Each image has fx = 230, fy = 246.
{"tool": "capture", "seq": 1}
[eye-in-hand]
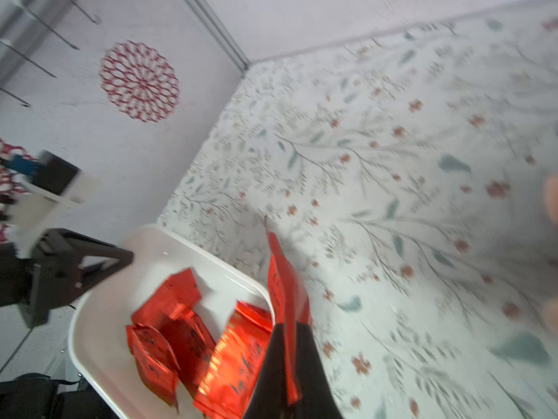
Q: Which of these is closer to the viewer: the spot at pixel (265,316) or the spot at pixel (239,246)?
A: the spot at pixel (265,316)
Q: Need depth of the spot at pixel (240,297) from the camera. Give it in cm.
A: about 31.4 cm
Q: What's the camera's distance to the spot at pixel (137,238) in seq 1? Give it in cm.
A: about 33.1 cm
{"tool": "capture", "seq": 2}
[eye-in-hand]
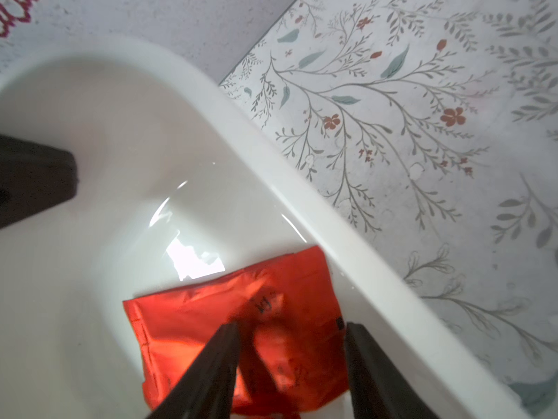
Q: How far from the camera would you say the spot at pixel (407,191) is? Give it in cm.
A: about 15.4 cm
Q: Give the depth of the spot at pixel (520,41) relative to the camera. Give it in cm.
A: about 14.4 cm
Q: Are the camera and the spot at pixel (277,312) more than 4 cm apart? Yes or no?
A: yes
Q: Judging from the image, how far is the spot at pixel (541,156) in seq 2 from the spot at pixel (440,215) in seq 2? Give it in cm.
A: about 5.8 cm
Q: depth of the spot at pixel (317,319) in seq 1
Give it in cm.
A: about 26.6 cm
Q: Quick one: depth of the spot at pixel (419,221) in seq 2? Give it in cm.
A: about 14.4 cm
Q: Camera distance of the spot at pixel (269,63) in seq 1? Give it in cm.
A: about 60.5 cm
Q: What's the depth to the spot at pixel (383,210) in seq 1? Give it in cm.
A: about 26.8 cm
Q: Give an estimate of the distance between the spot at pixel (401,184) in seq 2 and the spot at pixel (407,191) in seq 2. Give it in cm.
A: about 0.6 cm
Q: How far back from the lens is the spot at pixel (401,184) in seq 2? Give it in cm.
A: about 15.7 cm
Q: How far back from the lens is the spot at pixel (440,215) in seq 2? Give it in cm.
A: about 13.9 cm
